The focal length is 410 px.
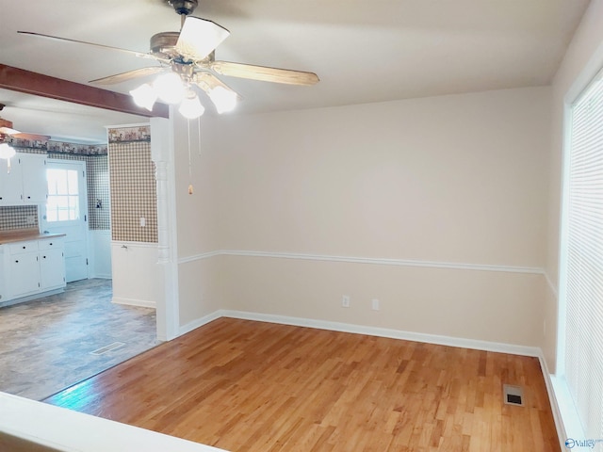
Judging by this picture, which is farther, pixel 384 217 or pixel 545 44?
pixel 384 217

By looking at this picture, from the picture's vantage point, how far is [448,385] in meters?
3.34

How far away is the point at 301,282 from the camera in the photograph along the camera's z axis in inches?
192

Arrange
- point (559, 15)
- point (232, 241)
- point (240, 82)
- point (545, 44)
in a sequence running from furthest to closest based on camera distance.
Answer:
1. point (232, 241)
2. point (240, 82)
3. point (545, 44)
4. point (559, 15)

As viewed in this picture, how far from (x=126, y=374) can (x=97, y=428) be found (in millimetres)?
3055

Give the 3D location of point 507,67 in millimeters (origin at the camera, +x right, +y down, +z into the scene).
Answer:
(1566, -1207, 3119)

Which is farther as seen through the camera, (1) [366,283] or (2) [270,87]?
(1) [366,283]

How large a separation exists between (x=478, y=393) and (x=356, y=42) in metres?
2.74

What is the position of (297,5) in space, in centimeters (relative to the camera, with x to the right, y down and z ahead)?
(-2, -109, 202)

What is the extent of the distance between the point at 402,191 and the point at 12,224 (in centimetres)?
607

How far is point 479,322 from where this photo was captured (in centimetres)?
408

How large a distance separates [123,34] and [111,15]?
0.26m

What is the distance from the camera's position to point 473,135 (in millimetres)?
3979

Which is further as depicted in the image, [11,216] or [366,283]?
[11,216]

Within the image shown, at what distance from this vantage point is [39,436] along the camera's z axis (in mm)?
882

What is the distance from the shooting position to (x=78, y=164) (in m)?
7.50

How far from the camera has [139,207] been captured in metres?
5.71

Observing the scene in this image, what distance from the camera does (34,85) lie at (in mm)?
3113

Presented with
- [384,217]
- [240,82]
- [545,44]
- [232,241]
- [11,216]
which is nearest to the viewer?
[545,44]

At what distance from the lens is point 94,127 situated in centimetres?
577

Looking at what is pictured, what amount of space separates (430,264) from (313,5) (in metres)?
2.95

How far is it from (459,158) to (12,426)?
3989 millimetres

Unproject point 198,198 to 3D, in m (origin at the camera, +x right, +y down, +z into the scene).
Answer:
(-1.23, -0.33, 4.88)
